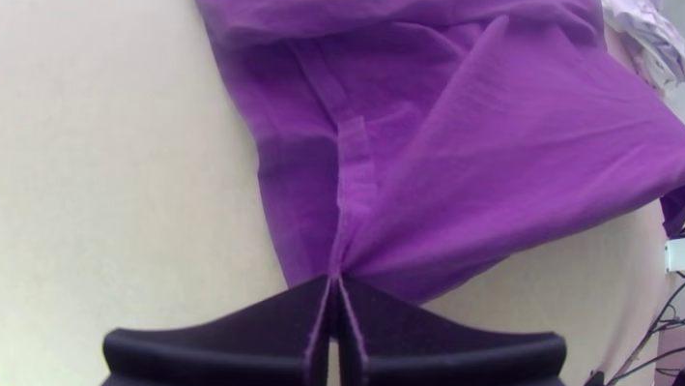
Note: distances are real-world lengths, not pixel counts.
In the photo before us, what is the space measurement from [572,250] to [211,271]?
32.1 centimetres

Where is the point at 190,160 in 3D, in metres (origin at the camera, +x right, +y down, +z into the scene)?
(-0.095, -0.021, 0.194)

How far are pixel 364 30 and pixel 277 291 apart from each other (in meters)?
0.194

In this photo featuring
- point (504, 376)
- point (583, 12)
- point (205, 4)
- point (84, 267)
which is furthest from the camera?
point (583, 12)

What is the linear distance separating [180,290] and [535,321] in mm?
282

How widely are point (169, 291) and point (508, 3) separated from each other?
402mm

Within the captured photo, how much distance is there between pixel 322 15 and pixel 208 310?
0.209 meters

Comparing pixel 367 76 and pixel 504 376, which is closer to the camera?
pixel 504 376

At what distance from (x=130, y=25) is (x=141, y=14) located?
1.3 cm

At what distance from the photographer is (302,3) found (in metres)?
0.208

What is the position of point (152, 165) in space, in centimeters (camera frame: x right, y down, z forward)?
(-12.0, -1.8, 18.6)

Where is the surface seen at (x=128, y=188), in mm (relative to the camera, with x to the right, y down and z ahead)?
(-134, -3, 179)

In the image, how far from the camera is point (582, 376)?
25.3 cm

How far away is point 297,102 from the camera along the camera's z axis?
21.5 centimetres

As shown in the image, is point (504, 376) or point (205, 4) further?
point (205, 4)

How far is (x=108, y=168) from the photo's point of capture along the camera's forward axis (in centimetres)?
17.7

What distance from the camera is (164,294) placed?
17.4cm

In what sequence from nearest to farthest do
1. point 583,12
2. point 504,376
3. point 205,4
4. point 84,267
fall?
point 504,376
point 84,267
point 205,4
point 583,12

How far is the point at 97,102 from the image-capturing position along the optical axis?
0.181 m

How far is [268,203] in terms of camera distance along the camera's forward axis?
20.1 centimetres

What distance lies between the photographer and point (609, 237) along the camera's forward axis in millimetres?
299

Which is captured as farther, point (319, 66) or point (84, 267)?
point (319, 66)

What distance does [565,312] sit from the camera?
257 millimetres
